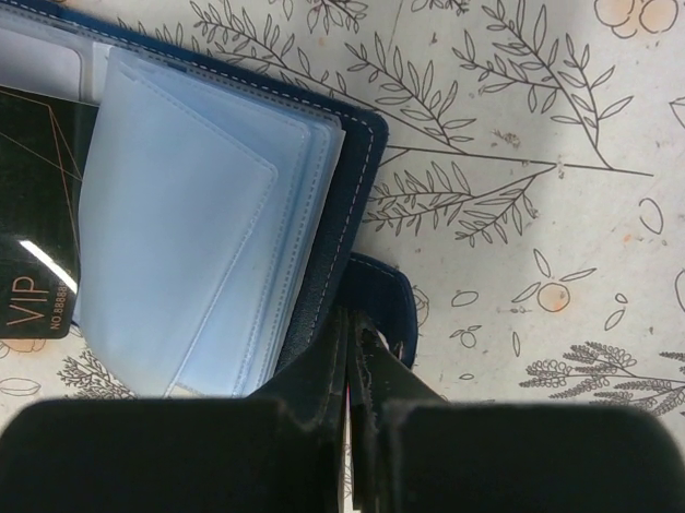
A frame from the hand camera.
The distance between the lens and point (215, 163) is 5.1 in.
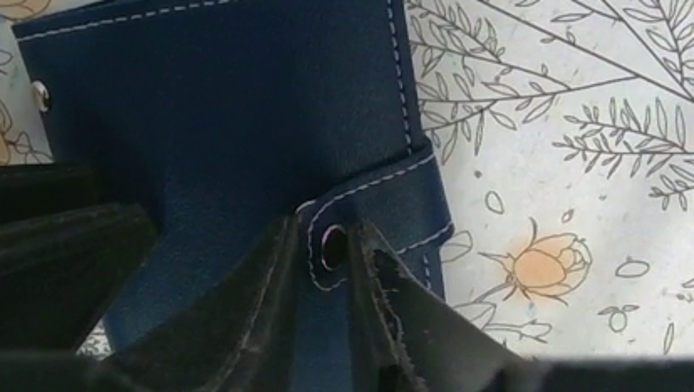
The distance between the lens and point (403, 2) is 5.9 in.
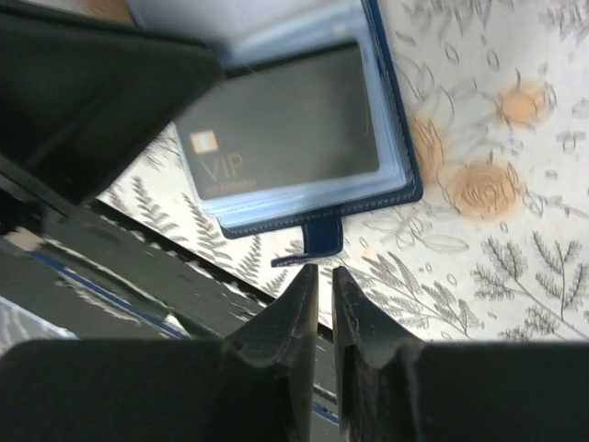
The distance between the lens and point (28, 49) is 5.2 in.
